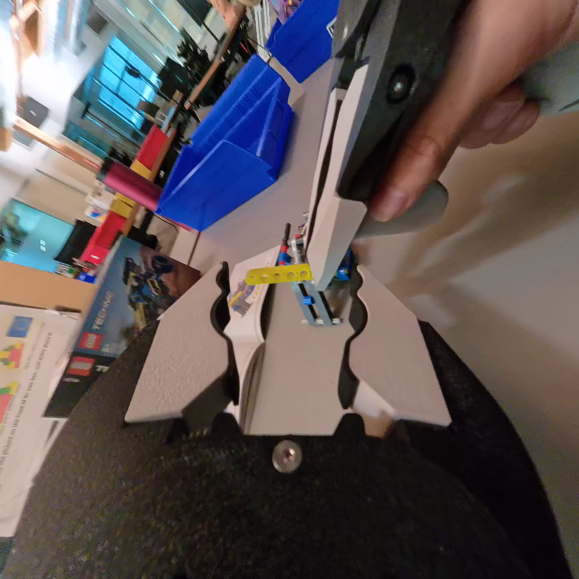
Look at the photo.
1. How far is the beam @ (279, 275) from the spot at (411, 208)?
7.8 centimeters.
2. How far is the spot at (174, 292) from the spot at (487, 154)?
43.0 centimeters.
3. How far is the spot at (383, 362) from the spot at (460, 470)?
2.9 centimeters.
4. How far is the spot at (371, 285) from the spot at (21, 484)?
50.9 centimeters.
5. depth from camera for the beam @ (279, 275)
14.9 centimeters.
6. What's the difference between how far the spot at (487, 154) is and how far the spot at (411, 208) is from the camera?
6.7 centimeters.
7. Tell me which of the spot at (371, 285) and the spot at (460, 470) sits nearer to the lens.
The spot at (460, 470).
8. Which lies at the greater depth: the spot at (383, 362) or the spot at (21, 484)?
The spot at (21, 484).
